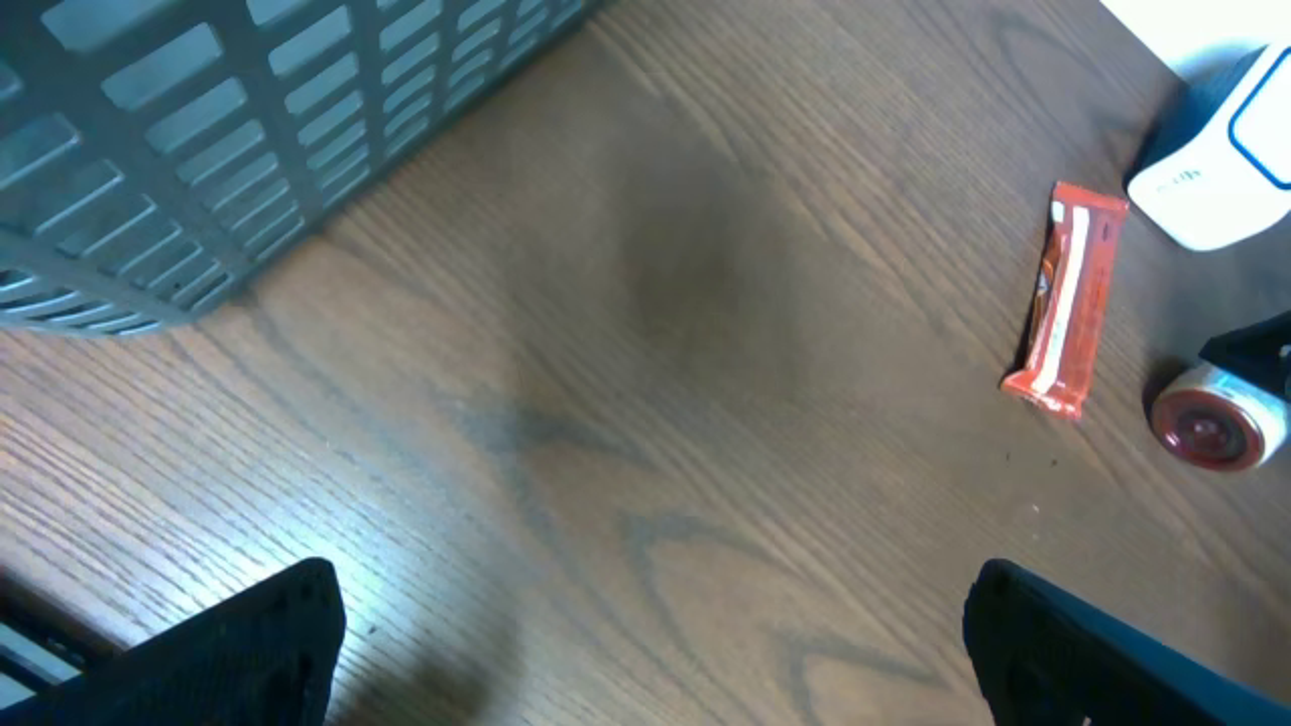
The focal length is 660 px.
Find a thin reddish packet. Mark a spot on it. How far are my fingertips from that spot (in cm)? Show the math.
Where the fingertips would meet: at (643, 595), depth: about 9.5 cm
Thin reddish packet: at (1051, 382), depth: about 43.4 cm
Ahead = object depth - fingertip depth = 43.4 - 9.5 = 33.9 cm
Right of the fingertips: about 26.8 cm
Down from the fingertips: about -2.1 cm
Distance = sqrt(ahead^2 + right^2 + down^2) = sqrt(33.9^2 + 26.8^2 + (-2.1)^2) = 43.3 cm
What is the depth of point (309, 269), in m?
0.33
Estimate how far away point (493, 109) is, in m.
0.37
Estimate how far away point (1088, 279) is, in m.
0.46
